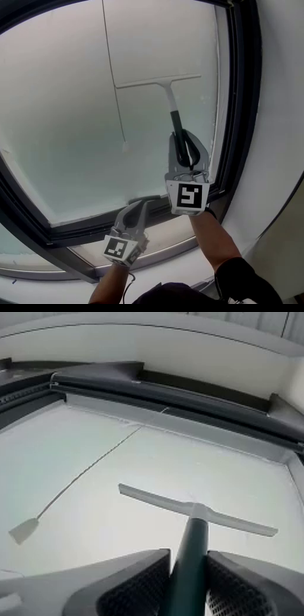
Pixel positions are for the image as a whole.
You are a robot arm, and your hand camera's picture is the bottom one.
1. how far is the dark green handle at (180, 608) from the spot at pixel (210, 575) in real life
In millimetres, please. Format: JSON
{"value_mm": 29}
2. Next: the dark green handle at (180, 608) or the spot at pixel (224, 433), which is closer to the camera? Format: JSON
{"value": "dark green handle at (180, 608)"}
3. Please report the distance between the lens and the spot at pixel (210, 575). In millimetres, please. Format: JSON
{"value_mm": 92}
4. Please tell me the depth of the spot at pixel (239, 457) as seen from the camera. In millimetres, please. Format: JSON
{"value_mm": 397}
